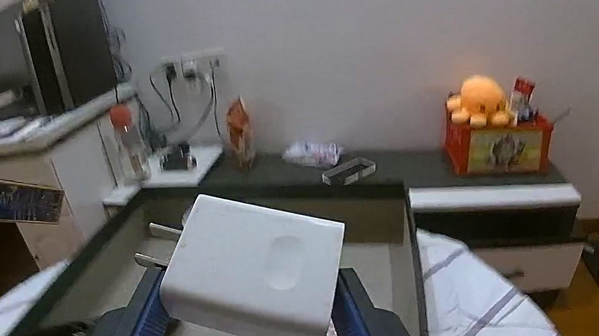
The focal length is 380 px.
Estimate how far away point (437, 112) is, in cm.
113.4
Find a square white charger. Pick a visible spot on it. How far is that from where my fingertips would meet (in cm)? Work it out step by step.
Where the fingertips would meet: pixel (250, 286), depth: about 12.9 cm
Square white charger: pixel (253, 272), depth: about 10.5 cm
Ahead = object depth - fingertip depth = 10.5 - 12.9 = -2.4 cm
Right of the fingertips: about 0.1 cm
Down from the fingertips: about -1.1 cm
Total distance = sqrt(ahead^2 + right^2 + down^2) = sqrt((-2.4)^2 + 0.1^2 + (-1.1)^2) = 2.6 cm
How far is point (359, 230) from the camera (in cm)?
34.4
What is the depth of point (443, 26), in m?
1.000
